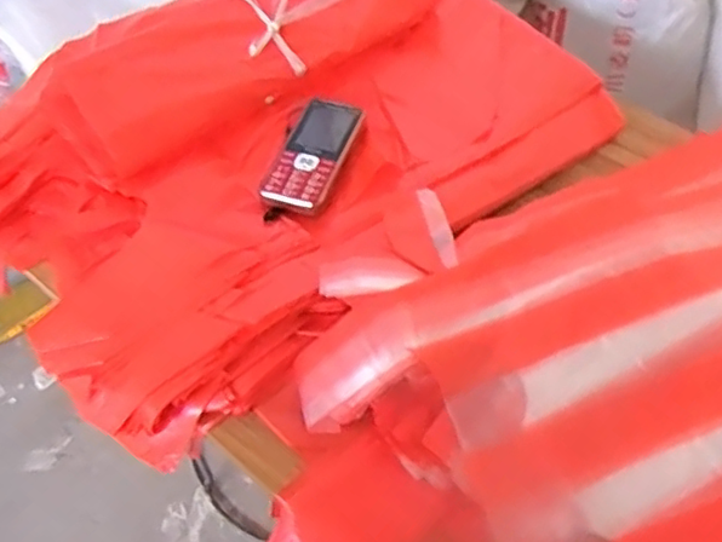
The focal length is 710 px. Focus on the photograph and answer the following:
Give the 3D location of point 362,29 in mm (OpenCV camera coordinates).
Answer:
(2, -227, 670)

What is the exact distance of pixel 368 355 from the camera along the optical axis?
475 mm

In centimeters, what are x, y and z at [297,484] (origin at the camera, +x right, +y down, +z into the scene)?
(-4.2, 14.0, 46.8)

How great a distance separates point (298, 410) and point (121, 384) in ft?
0.405

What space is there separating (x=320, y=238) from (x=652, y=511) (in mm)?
300

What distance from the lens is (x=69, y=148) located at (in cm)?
61.1

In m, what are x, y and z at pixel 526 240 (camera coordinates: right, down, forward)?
(0.117, -0.022, 0.506)

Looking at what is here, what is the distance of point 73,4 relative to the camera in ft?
2.440

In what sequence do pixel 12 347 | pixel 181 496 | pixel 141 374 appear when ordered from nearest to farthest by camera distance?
pixel 141 374
pixel 181 496
pixel 12 347

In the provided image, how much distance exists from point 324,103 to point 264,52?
0.224 ft

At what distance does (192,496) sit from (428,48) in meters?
0.607

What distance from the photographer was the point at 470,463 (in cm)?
44.4

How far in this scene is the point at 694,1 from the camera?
76.5 cm

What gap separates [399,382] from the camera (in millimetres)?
466

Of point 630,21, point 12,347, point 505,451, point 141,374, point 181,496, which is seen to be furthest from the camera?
point 12,347

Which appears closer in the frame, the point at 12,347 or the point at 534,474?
the point at 534,474

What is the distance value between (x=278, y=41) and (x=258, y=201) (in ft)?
0.510

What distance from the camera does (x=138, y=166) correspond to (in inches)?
23.09

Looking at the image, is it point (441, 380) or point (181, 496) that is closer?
point (441, 380)

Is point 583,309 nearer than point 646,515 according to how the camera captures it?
No

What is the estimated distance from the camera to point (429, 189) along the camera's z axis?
0.585 m

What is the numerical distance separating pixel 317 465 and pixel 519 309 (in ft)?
0.556

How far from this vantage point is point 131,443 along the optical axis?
513mm
